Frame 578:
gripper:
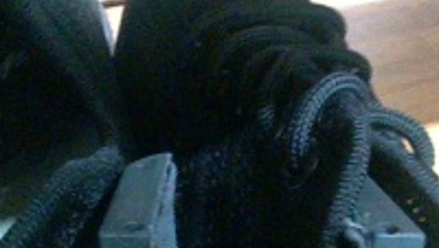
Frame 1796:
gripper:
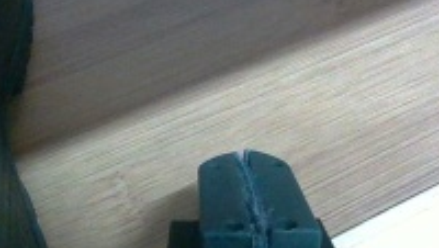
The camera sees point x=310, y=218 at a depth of 0.08 meters.
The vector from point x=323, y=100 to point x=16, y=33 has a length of 0.10 meters.
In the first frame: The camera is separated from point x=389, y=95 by 0.26 meters.
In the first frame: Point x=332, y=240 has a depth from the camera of 0.08 meters.
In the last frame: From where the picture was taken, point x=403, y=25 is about 0.16 meters away.
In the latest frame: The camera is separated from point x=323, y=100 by 0.14 meters.
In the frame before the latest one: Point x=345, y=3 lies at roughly 0.30 meters from the camera.
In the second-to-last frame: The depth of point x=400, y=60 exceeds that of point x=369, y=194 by 0.19 meters.
